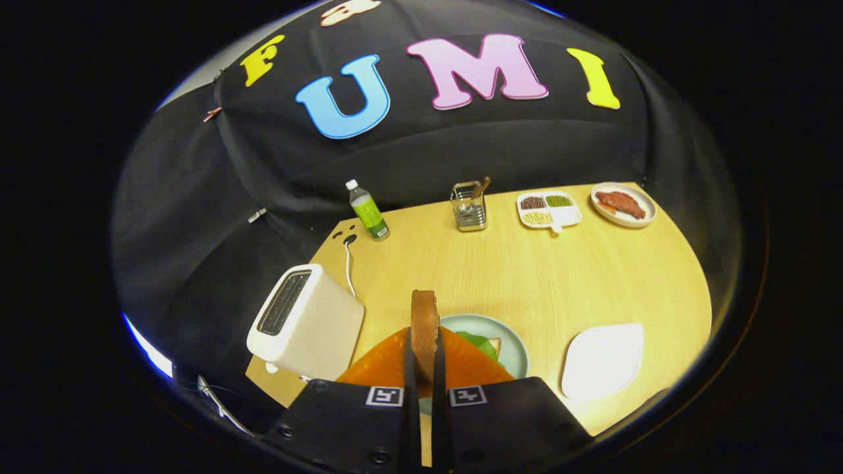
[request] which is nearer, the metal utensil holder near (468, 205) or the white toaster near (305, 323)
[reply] the white toaster
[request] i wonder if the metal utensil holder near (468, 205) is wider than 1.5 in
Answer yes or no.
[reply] yes
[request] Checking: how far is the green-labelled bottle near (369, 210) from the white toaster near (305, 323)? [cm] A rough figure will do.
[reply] about 42 cm
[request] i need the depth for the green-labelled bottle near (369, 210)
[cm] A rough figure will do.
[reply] about 60 cm
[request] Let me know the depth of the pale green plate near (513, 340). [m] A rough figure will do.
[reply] about 0.28 m
